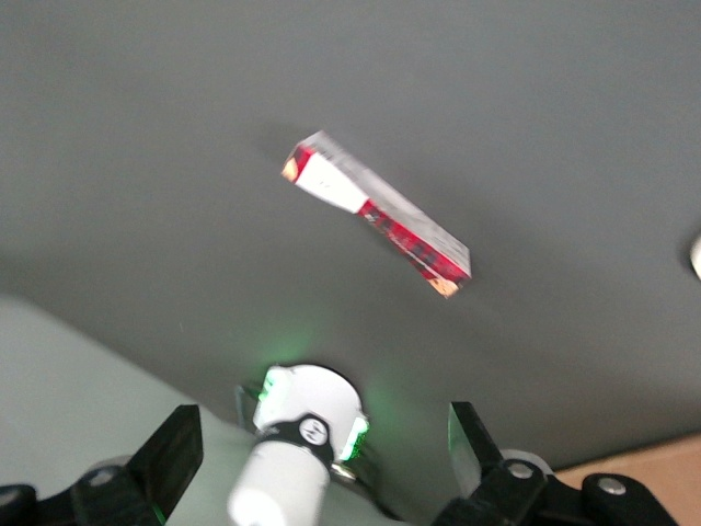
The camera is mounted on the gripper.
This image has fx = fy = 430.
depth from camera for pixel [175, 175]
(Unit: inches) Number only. 23.1
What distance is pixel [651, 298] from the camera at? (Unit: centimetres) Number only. 51.7
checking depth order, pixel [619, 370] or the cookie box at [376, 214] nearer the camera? cookie box at [376, 214]
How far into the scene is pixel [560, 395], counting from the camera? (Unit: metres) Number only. 0.617
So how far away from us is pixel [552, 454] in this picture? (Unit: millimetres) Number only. 675
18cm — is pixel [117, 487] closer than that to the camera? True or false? true
